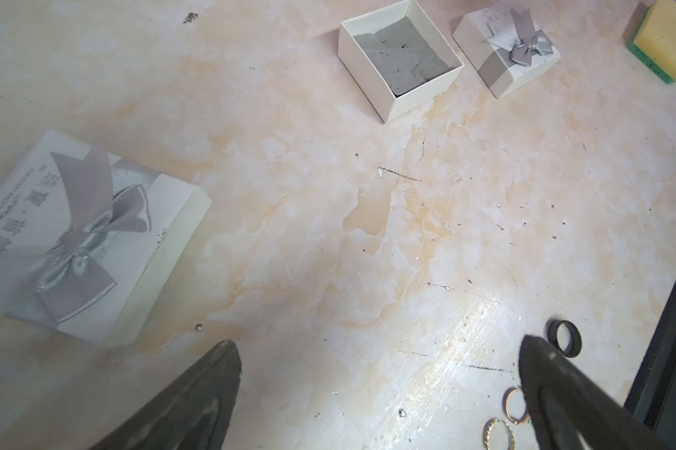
The arm's lateral step to align the jaws with the white box at [392, 105] is 1 cm right.
The depth of the white box at [392, 105] is 22 cm.
In the gripper frame, the white box at [392, 105]'s up/down displacement from the approach line is 4 cm up.
